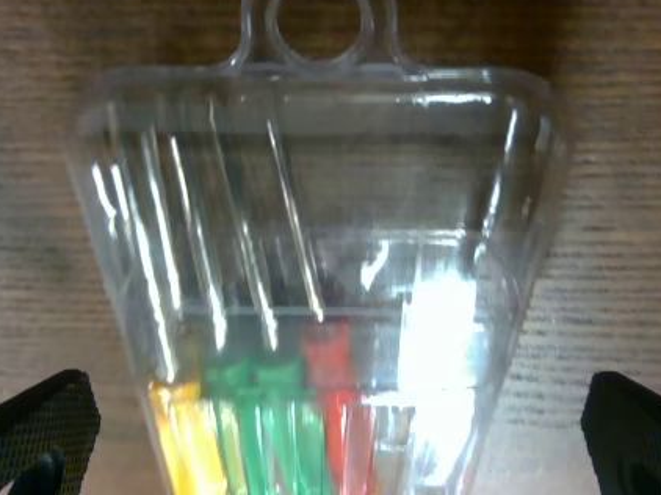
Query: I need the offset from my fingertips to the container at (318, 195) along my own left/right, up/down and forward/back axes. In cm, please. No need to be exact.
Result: left by 0, up by 3, forward by 2
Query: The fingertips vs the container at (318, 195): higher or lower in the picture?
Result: lower
